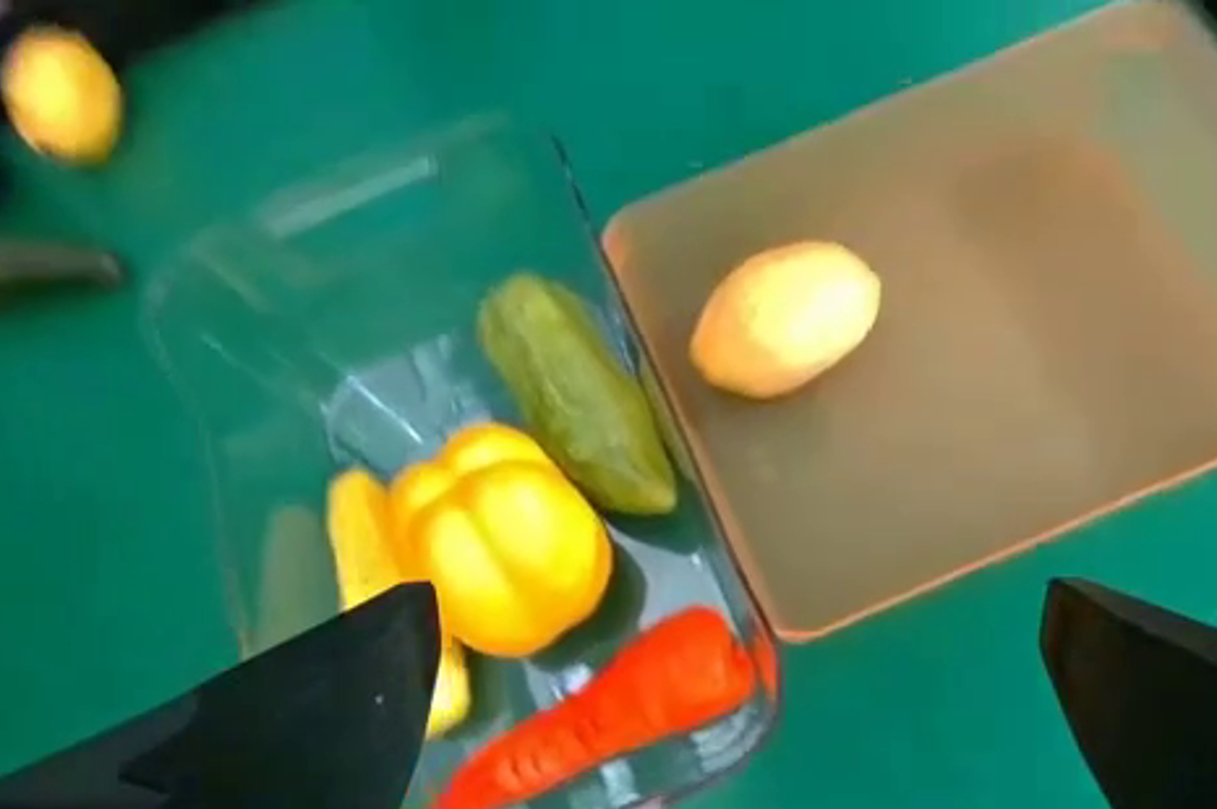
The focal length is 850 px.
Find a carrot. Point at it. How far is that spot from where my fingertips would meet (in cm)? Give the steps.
Where the fingertips would meet: pixel (758, 614), depth ~ 10.9 cm
Carrot: pixel (604, 711), depth ~ 31.3 cm
Forward = object depth - fingertip depth = 31.3 - 10.9 = 20.4 cm
Right of the fingertips ~ -3.7 cm
Down from the fingertips ~ 7.0 cm
Total distance = sqrt(forward**2 + right**2 + down**2) = sqrt(20.4**2 + (-3.7)**2 + 7.0**2) = 21.9 cm
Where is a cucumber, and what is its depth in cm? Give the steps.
Position in the image: (578, 392)
Edge pixels: (502, 280), (656, 516)
Size in the image = sqrt((656 - 502)**2 + (516 - 280)**2) = 282 px
Actual size ~ 11.9 cm
Depth = focal length * actual size / size in the image = 850 * 11.9 / 282 = 35.9 cm
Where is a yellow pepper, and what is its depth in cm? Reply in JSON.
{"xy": [507, 533], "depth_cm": 28.8}
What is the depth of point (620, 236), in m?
0.345
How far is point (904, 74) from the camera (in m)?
0.425
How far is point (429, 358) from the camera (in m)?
0.405
